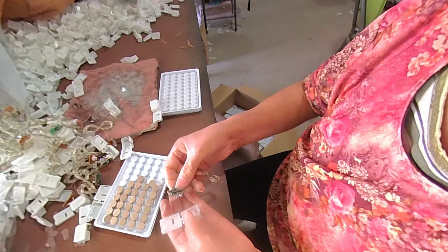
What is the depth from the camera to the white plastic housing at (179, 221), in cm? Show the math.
Opposite edges: (160, 227), (200, 211)
True span across the view ≈ 6.0 cm
Apparent span = √((200 - 160)² + (227 - 211)²) = 43 px
Focal length ≈ 190 px
Depth = focal length × true span / apparent span = 190 × 6.0 / 43 = 26.5 cm
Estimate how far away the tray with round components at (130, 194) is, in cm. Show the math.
Opposite edges: (146, 153), (121, 232)
True span across the view ≈ 14.3 cm
Apparent span = √((146 - 121)² + (232 - 153)²) = 83 px
Depth = focal length × true span / apparent span = 190 × 14.3 / 83 = 32.7 cm
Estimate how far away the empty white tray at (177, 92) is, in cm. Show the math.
Opposite edges: (179, 70), (179, 114)
True span across the view ≈ 10.3 cm
Apparent span = 114 - 70 = 44 px
Depth = focal length × true span / apparent span = 190 × 10.3 / 44 = 44.5 cm
